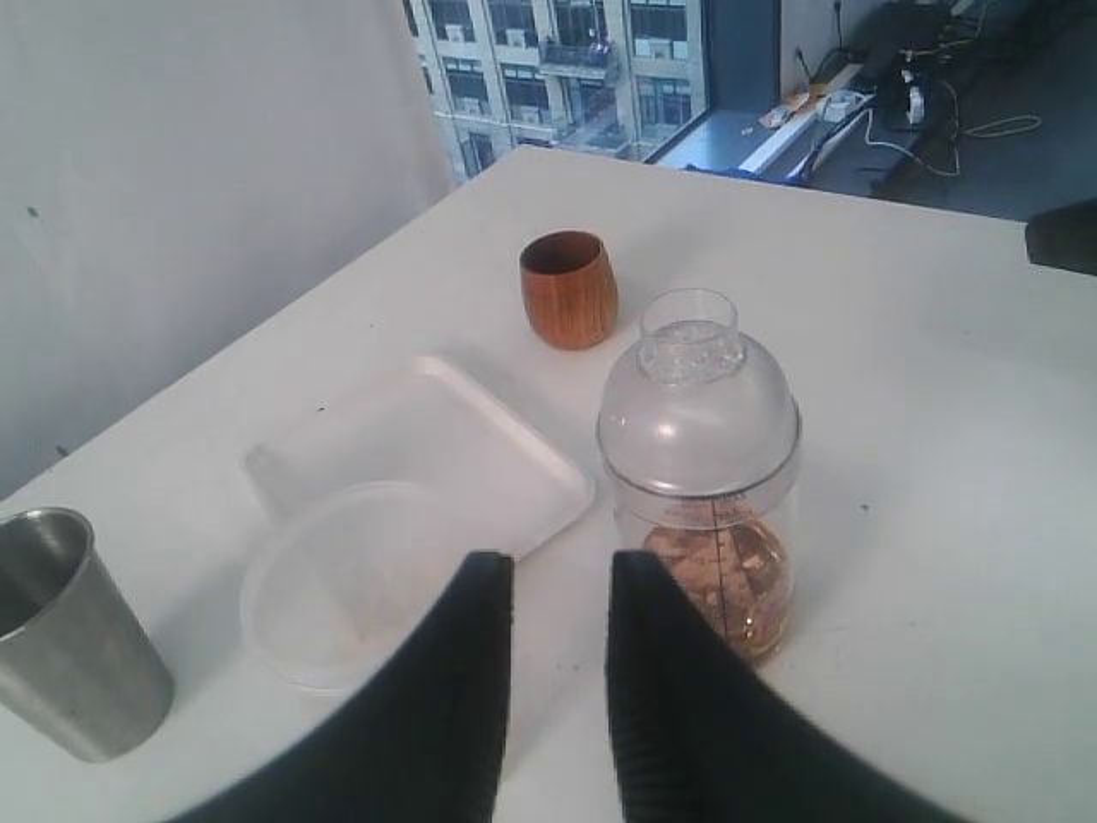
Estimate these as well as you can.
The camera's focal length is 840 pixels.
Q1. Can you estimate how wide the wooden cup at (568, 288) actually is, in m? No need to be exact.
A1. Around 0.08 m across.

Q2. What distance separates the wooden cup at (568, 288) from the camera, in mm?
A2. I'd estimate 652 mm.

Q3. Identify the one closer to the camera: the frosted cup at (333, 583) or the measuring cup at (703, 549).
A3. Going with the measuring cup.

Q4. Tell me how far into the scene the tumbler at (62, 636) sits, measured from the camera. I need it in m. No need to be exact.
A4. 0.41 m from the camera.

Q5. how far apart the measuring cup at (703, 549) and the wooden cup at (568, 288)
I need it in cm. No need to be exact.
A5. roughly 33 cm

